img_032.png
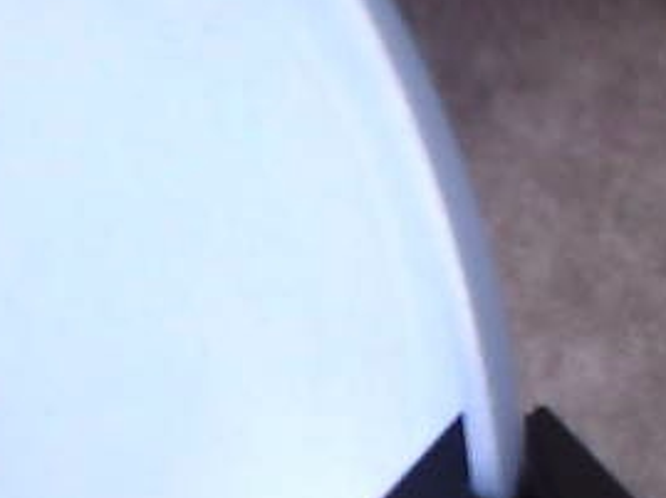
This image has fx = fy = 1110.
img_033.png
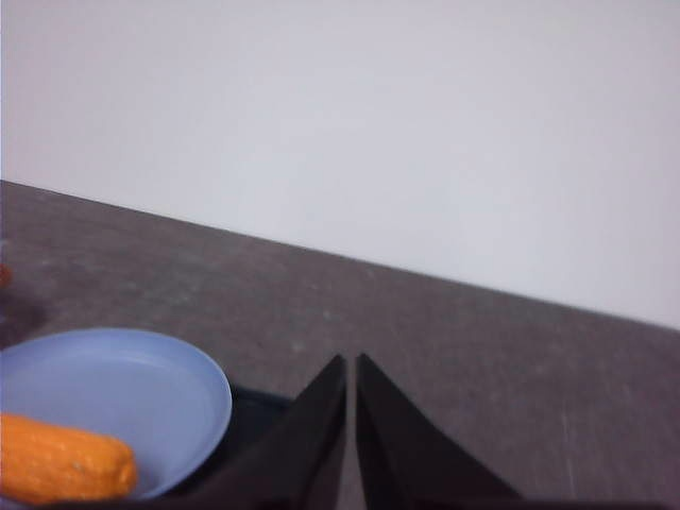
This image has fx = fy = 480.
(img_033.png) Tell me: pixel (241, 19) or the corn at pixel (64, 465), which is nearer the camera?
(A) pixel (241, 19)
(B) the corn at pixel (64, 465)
B
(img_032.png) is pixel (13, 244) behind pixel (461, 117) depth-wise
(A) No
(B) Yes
A
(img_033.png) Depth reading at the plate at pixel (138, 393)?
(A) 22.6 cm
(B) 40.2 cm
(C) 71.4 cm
B
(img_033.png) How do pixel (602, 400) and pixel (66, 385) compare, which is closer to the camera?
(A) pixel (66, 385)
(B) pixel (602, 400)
A
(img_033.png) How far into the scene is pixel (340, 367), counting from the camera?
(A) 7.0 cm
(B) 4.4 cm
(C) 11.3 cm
C
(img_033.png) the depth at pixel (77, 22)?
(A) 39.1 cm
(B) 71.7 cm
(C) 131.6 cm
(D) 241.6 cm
B
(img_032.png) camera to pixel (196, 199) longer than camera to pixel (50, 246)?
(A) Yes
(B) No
B
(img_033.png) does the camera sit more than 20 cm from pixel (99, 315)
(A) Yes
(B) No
A
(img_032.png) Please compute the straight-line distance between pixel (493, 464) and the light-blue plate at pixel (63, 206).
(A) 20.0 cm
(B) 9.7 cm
B
